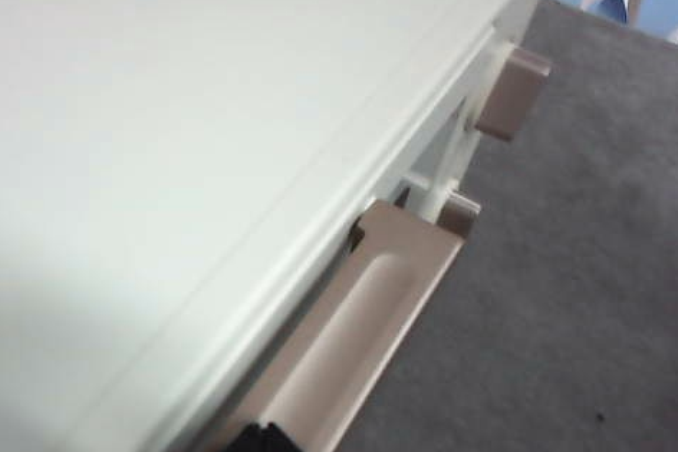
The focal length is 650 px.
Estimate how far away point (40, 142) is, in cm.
15.9
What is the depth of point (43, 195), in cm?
15.2
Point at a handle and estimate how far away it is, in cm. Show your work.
Position in the image: (365, 336)
Edge pixels: (298, 325), (376, 378)
Apparent size = sqrt((376 - 298)**2 + (378 - 325)**2) = 94 px
Actual size ~ 2.2 cm
Distance from the camera = focal length * actual size / apparent size = 650 * 2.2 / 94 = 15.2 cm
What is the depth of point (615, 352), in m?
0.374
